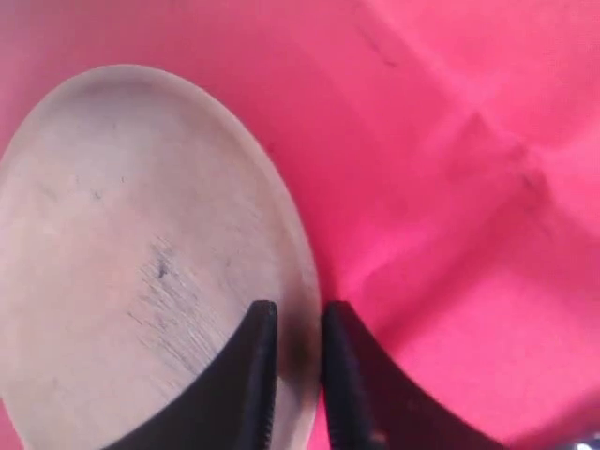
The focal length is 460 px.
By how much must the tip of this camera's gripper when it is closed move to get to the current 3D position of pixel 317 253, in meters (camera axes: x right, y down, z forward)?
(0.004, -0.021, 0.003)

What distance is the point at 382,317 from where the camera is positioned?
0.386 feet

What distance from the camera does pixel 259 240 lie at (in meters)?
0.12

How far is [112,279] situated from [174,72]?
68mm

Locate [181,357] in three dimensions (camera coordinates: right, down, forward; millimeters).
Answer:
(-34, 44, 135)

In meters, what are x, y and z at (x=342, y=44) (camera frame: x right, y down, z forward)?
(0.012, -0.043, 0.121)

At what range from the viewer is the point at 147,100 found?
0.14 m

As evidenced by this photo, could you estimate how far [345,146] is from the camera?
4.78 inches

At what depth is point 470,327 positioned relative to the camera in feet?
0.36

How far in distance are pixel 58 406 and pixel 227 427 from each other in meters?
0.12

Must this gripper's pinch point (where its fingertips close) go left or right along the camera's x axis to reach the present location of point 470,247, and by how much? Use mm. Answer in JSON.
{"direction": "right", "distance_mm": 39}

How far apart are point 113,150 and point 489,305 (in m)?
0.12

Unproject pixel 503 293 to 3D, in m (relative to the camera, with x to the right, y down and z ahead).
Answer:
(0.047, 0.020, 0.106)

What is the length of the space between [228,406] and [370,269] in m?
0.06

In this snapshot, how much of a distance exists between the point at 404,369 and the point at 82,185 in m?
0.11

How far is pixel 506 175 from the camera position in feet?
0.34

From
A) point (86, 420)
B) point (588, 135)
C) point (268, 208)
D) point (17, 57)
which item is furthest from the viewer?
point (17, 57)

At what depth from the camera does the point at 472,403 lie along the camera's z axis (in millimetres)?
109

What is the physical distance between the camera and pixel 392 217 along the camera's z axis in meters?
0.12

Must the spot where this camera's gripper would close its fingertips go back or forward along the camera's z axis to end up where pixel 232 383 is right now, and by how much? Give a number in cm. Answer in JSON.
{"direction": "back", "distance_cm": 4.2}

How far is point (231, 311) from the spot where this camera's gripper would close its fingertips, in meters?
0.02

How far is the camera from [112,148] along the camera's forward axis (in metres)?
0.15

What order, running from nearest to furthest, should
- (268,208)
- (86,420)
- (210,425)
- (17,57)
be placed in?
(210,425)
(268,208)
(86,420)
(17,57)

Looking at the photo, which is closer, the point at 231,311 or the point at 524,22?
the point at 524,22

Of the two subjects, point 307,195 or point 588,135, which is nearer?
point 588,135

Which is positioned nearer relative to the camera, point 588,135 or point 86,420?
point 588,135
